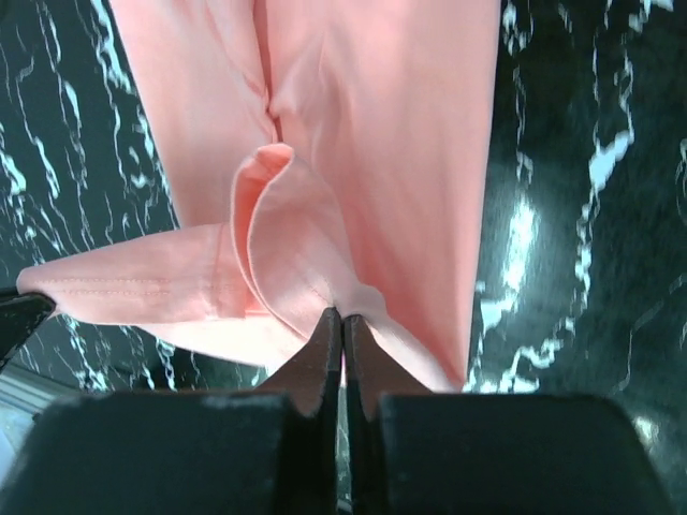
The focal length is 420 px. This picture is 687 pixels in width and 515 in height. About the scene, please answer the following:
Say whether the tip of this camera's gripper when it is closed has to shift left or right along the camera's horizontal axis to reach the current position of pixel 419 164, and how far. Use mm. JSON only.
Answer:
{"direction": "right", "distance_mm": 42}

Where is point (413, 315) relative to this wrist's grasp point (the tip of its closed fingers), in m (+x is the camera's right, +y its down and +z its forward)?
(0.046, 0.017, 0.134)

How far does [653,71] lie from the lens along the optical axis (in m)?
0.18

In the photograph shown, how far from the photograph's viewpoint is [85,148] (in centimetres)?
34.0

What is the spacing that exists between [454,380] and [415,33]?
0.718 ft

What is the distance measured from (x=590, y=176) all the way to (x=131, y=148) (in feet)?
1.02

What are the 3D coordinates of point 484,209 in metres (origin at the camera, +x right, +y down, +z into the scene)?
(0.078, -0.030, 0.240)

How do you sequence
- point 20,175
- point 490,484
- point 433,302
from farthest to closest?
1. point 20,175
2. point 433,302
3. point 490,484

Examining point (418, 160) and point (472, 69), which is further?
point (418, 160)

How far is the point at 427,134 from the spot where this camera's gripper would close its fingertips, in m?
0.13

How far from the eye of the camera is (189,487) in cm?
3.0

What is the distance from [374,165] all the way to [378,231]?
41 mm

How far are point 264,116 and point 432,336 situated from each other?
179 millimetres

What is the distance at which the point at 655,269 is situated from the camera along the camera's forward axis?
22.0 centimetres

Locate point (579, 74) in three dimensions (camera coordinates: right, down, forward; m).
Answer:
(0.108, -0.088, 0.194)

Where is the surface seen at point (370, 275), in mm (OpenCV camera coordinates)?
(15, 9, 281)

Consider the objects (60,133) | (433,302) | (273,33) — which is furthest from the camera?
(60,133)

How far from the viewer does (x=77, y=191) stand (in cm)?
36.8

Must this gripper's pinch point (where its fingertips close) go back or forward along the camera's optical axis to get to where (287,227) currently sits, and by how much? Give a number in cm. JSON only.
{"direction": "forward", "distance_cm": 3.3}

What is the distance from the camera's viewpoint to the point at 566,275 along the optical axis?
238 millimetres

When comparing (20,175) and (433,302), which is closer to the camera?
(433,302)

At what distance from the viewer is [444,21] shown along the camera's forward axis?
0.20 meters

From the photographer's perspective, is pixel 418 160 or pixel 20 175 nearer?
pixel 418 160

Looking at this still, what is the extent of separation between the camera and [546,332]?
0.26 m

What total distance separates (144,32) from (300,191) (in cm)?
17.9

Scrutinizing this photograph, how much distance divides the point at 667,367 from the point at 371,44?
9.68 inches

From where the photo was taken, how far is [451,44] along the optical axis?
0.20 metres
